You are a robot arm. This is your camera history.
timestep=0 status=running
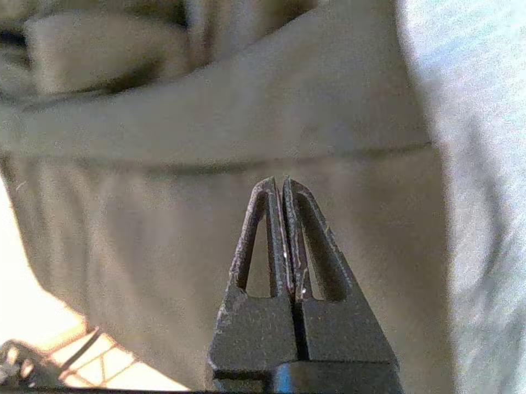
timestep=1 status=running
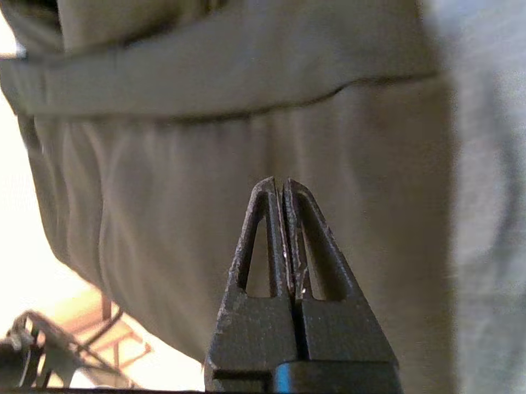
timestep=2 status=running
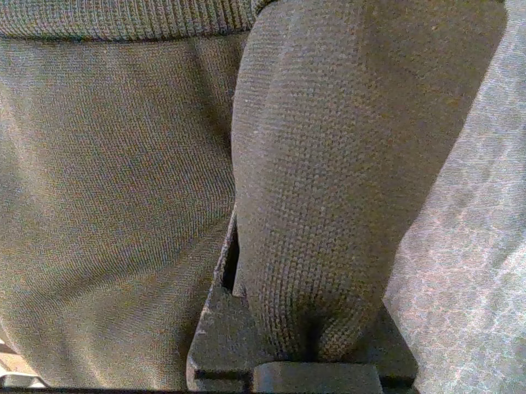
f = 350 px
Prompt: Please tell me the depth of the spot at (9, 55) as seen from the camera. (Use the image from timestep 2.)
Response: It's roughly 124 millimetres from the lens.

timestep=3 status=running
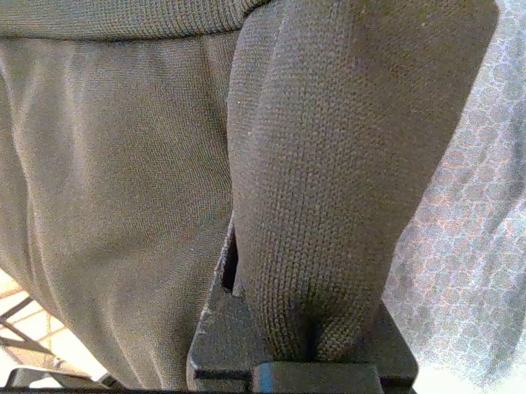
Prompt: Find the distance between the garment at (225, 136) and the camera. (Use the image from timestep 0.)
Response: The camera is 169 millimetres from the garment at (225, 136).

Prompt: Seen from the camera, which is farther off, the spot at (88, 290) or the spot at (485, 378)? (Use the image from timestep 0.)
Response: The spot at (88, 290) is the farther one.

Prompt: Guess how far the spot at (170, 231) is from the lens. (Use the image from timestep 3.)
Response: Roughly 148 millimetres from the viewpoint.

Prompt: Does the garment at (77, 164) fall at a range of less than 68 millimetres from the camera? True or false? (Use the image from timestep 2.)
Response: false

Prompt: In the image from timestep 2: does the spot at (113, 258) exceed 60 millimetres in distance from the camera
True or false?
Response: true

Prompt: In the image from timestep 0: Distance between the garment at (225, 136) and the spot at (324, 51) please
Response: Around 59 millimetres.

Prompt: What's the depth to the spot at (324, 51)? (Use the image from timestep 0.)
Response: Its depth is about 138 millimetres.

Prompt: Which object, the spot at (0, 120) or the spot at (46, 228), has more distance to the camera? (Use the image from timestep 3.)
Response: The spot at (0, 120) is farther.

